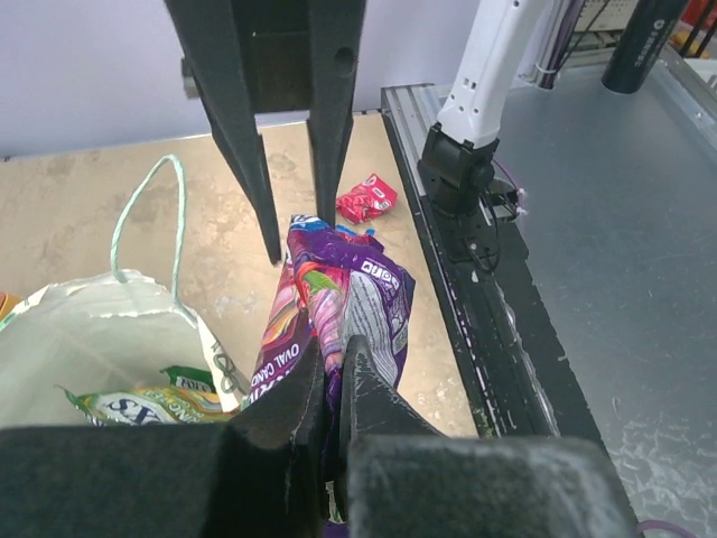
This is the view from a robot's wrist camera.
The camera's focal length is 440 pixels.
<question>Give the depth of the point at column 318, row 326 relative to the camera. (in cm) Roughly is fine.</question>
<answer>13 cm.</answer>
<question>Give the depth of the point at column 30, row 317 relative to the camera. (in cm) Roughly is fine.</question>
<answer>30 cm.</answer>
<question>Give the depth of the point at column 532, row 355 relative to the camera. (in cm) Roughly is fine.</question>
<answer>53 cm.</answer>
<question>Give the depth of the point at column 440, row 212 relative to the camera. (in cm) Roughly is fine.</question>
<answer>64 cm.</answer>
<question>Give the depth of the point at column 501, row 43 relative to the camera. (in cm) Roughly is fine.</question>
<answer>43 cm.</answer>
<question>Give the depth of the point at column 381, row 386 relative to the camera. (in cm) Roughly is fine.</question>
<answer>10 cm.</answer>
